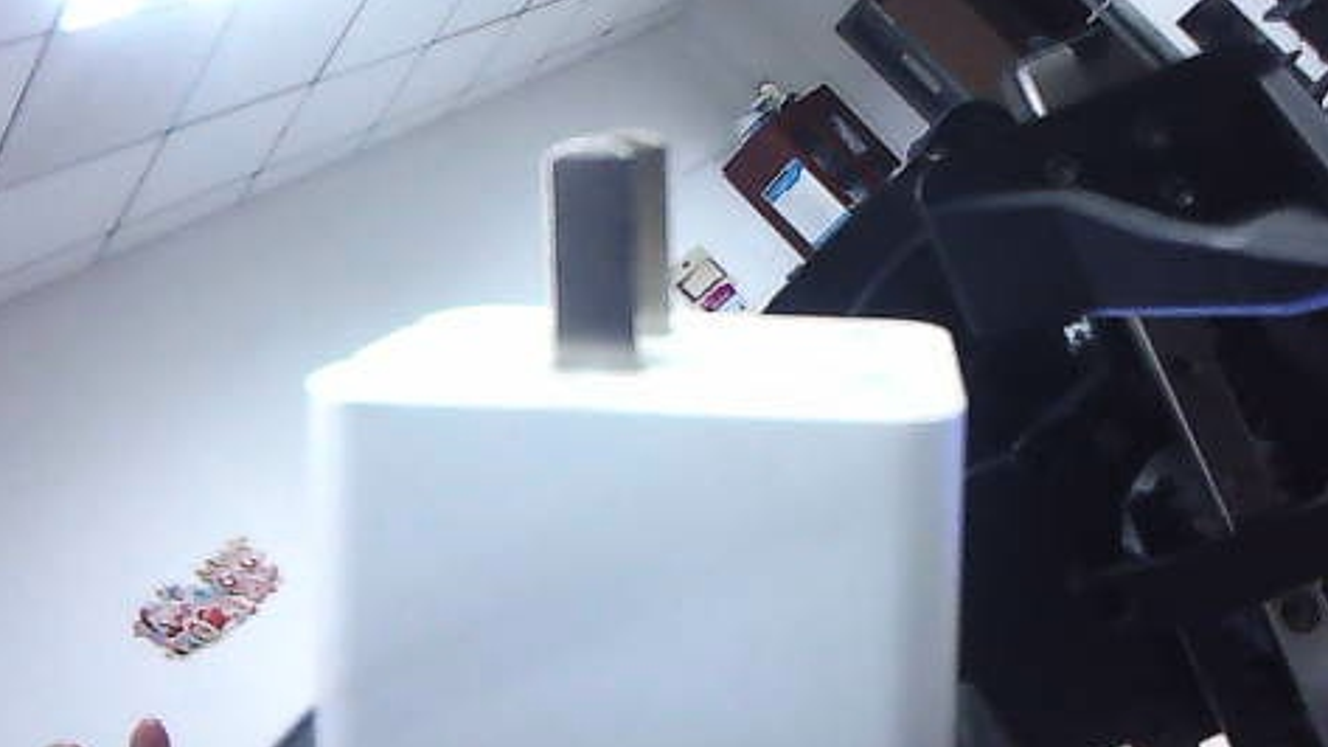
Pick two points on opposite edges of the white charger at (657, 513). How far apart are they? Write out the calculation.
True size: about 4.2 cm
Endpoints: (318, 513), (961, 513)
Apparent size = 961 - 318 = 643 px
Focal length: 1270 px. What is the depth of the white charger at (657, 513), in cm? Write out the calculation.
Distance from the camera = focal length * true size / apparent size = 1270 * 4.2 / 643 = 8.3 cm
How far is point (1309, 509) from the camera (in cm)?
20.6
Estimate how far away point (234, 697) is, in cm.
360.0
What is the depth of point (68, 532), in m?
3.632
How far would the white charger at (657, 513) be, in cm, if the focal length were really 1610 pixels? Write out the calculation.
Distance from the camera = focal length * true size / apparent size = 1610 * 4.2 / 643 = 10.5 cm
